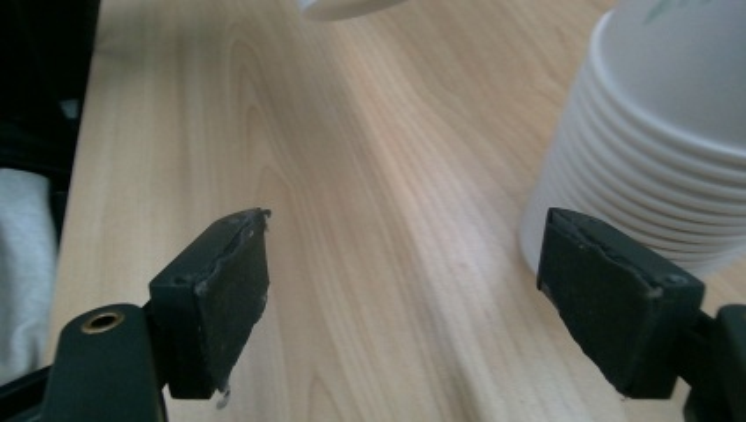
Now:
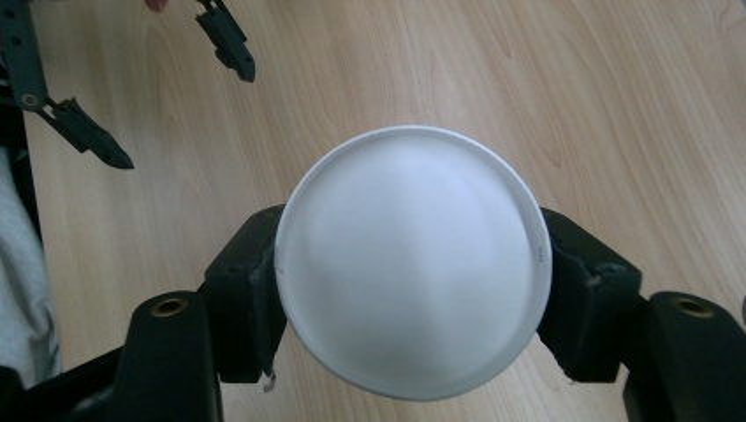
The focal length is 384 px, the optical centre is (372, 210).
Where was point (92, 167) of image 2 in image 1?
[148, 162]
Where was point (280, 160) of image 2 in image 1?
[391, 135]
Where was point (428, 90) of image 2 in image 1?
[563, 58]
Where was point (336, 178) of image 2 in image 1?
moved
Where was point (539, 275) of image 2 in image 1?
moved
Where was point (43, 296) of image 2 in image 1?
[37, 320]
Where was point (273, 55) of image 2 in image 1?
[373, 46]
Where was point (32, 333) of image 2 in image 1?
[1, 373]
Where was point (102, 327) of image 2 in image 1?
hidden
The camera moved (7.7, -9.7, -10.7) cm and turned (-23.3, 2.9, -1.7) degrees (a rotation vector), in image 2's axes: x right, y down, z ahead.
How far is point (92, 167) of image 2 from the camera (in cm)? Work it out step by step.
Match in image 1: (148, 162)
Lens distortion: small
Without the rotation = (148, 162) rotated by (23.3, -2.9, 1.7) degrees = (87, -30)
Parallax in y = -30 − 167 = -197 px
Pixels from centre = -30 − 210 = -240 px
Depth = (focal length × move down − pixels from centre × move ahead) ÷ parallax = (384 × (-9.7) − (-240) × (-10.7)) ÷ (-197) = (-3724.8 − 2568) ÷ (-197) = -6292.8 ÷ (-197) = 31.9 cm
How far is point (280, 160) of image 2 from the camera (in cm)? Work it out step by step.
Match in image 1: (391, 135)
Lens distortion: small
Without the rotation = (391, 135) rotated by (23.3, -2.9, 1.7) degrees = (378, -52)
Parallax in y = -52 − 160 = -212 px
Pixels from centre = -52 − 210 = -262 px
Depth = (focal length × move down − pixels from centre × move ahead) ÷ parallax = (384 × (-9.7) − (-262) × (-10.7)) ÷ (-212) = (-3724.8 − 2803.4) ÷ (-212) = -6528.2 ÷ (-212) = 30.8 cm
